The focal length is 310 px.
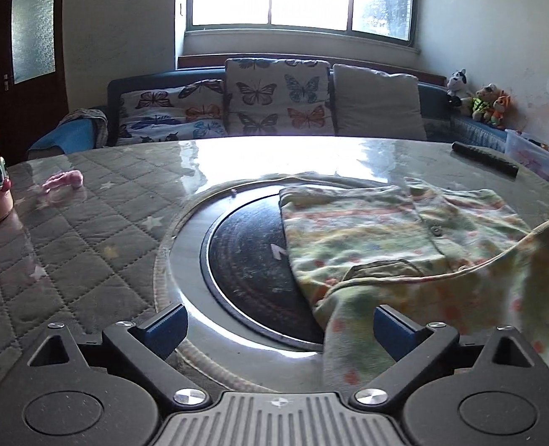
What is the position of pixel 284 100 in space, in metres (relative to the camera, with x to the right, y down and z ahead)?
(0.054, -0.705, 1.698)

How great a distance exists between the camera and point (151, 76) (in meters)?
1.636

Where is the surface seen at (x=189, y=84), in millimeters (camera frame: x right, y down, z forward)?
(-509, -832, 1690)

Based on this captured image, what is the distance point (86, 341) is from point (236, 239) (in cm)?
22.5

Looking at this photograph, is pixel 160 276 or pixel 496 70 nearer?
pixel 160 276

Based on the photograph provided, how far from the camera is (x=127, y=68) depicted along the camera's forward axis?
1.668 m

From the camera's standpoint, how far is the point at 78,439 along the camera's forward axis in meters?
0.041

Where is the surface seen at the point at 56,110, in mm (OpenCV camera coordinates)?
(-1649, -863, 1825)

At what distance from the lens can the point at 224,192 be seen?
1.266 feet

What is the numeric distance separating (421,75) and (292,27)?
1176 mm

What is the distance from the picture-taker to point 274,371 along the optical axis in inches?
7.10

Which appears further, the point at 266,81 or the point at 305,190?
the point at 266,81

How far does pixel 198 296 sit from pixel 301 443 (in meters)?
0.203

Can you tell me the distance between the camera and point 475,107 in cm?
173.8

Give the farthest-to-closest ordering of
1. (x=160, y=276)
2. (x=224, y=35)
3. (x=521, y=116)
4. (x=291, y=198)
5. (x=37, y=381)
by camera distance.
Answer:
(x=224, y=35) → (x=521, y=116) → (x=291, y=198) → (x=160, y=276) → (x=37, y=381)

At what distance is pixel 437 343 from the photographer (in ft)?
0.268

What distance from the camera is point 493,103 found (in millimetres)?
1613

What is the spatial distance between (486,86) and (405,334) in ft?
8.007

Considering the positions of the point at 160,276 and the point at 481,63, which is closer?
the point at 160,276

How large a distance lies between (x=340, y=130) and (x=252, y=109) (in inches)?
21.66

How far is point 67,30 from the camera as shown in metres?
1.418

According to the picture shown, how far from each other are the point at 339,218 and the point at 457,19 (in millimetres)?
2647

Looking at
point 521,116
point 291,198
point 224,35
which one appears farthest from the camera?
point 224,35
